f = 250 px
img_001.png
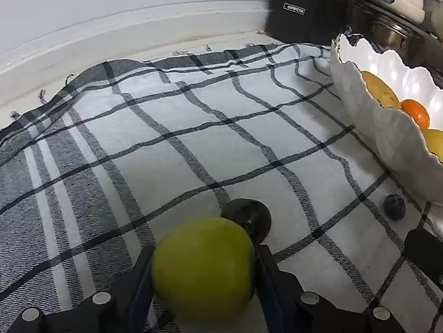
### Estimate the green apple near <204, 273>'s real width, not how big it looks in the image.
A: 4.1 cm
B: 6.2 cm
A: 4.1 cm

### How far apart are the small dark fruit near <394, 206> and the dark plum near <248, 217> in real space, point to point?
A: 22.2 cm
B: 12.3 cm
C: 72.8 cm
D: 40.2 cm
B: 12.3 cm

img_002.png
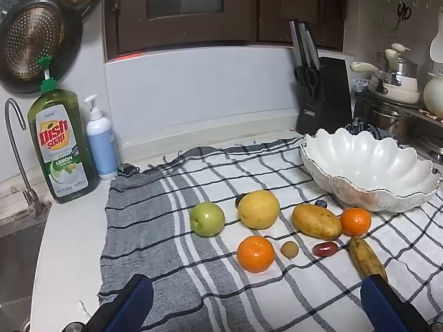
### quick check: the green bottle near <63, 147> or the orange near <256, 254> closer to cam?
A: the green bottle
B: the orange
B: the orange

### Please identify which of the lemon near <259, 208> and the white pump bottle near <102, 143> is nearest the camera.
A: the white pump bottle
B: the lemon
B: the lemon

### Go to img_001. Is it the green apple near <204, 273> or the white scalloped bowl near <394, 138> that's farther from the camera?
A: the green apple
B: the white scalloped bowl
B: the white scalloped bowl

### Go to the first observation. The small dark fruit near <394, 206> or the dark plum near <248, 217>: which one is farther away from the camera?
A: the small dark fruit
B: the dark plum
A: the small dark fruit

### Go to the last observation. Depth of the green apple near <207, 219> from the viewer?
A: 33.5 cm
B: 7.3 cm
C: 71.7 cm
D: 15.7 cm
A: 33.5 cm

